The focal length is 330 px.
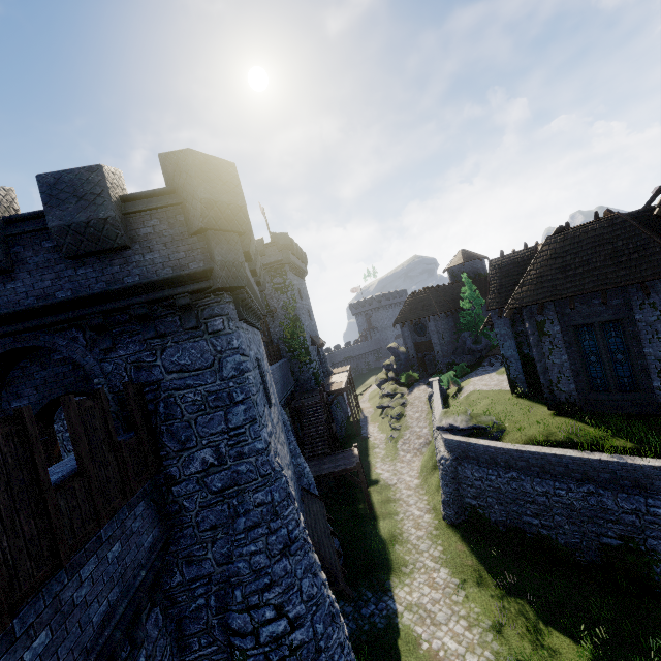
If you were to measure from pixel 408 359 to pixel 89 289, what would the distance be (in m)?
39.5

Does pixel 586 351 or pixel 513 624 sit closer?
pixel 513 624

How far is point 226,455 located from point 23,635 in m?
4.58

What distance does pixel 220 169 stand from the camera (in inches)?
320

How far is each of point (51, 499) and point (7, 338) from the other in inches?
212

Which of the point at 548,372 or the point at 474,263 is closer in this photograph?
the point at 548,372

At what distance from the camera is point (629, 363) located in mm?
14922

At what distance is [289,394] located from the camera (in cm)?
3089

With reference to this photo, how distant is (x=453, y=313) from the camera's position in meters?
39.9

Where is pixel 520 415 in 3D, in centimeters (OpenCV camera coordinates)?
(1047, 471, 1825)

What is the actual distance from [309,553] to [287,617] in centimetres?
139

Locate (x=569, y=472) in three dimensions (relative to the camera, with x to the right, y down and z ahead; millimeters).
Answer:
(9676, 5747, 13375)

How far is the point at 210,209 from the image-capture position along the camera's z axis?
7.76 metres

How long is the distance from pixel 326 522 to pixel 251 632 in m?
6.91

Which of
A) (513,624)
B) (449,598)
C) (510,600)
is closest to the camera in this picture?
(513,624)

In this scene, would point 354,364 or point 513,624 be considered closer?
point 513,624

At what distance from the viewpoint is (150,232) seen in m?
7.87

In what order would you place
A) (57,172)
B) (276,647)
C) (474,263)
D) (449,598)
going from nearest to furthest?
(57,172) → (276,647) → (449,598) → (474,263)

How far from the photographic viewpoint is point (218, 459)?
834cm

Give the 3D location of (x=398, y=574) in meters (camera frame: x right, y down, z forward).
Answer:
(3.23, 11.67, 15.80)

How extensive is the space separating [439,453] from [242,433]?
14644 millimetres

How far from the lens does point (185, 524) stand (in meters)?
8.17

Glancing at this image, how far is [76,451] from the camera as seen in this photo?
5324 mm
